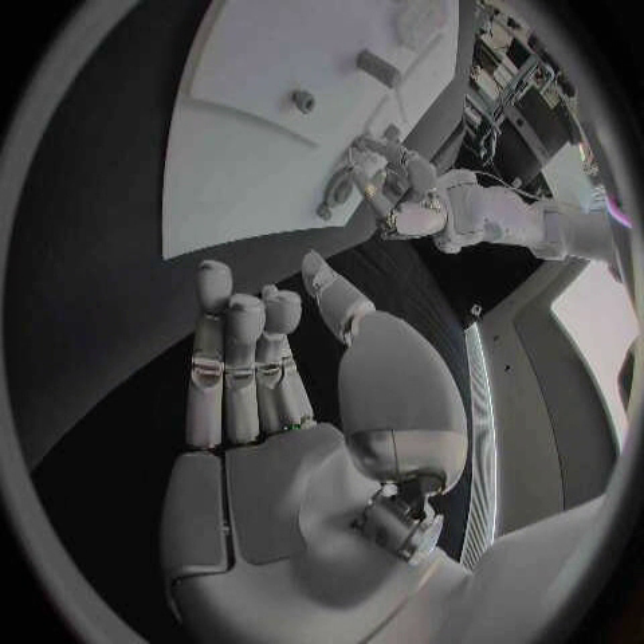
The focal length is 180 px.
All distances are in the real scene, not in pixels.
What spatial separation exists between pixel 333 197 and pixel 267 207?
0.372 feet

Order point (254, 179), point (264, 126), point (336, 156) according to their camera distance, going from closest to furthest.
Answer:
point (264, 126) < point (254, 179) < point (336, 156)

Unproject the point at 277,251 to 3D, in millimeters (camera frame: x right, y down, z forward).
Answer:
(-68, -98, 301)

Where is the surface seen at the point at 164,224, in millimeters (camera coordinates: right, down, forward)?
(-118, -61, 103)

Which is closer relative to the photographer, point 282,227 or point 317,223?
point 282,227

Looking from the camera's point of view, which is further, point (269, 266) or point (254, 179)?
point (269, 266)

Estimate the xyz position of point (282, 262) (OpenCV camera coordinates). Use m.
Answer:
(-0.067, -0.094, 0.345)

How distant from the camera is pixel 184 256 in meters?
0.154

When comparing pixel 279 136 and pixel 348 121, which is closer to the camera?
pixel 279 136

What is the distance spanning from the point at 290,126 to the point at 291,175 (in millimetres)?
51

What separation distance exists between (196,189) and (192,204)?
0.037 feet

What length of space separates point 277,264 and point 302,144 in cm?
20.3

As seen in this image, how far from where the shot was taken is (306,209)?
24.4 centimetres

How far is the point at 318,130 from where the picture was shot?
0.145 meters

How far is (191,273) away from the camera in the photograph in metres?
0.176

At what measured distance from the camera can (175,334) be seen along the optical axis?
0.210 meters

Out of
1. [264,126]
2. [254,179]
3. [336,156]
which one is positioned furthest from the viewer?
[336,156]

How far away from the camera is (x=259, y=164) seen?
136mm

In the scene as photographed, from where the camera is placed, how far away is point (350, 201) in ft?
1.062

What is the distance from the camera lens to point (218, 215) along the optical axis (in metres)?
0.143

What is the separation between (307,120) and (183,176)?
11.5 cm

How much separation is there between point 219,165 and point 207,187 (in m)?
0.017

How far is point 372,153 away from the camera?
23.8 centimetres
